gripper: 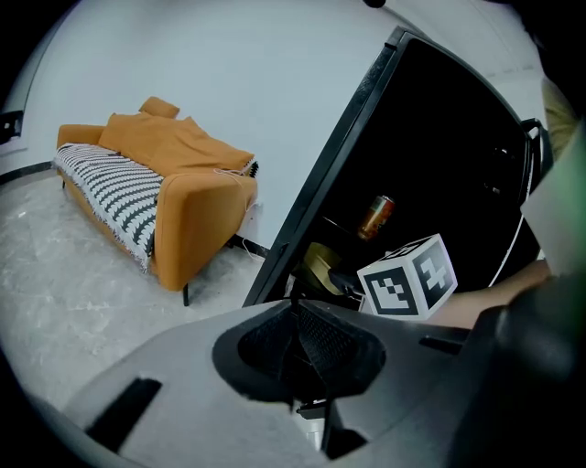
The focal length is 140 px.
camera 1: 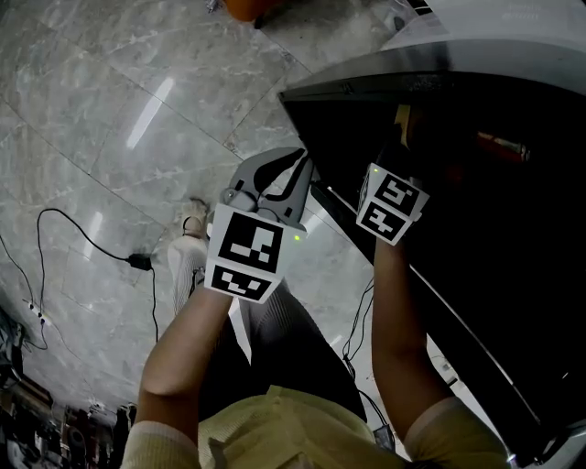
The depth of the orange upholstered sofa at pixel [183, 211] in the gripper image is 0.276m.
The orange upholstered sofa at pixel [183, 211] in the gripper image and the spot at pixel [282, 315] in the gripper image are 0.334m apart.
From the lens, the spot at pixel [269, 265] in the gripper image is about 0.217m away.
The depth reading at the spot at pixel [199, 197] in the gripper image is 0.314m.
